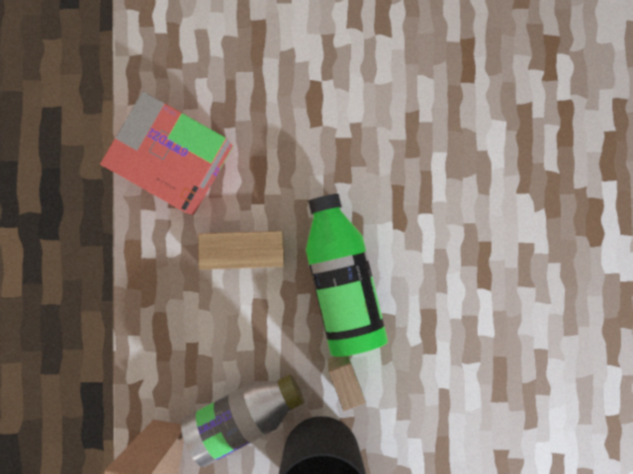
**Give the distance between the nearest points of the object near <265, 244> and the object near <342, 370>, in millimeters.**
101

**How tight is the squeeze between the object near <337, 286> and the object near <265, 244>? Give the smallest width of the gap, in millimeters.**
22

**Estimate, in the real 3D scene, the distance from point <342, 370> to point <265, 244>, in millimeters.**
137

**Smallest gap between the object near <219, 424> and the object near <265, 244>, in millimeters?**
102

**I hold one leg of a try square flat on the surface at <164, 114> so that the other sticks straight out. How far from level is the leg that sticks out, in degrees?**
90

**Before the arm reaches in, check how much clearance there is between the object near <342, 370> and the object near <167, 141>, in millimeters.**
194

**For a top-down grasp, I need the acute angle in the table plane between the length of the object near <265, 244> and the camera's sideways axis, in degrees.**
2

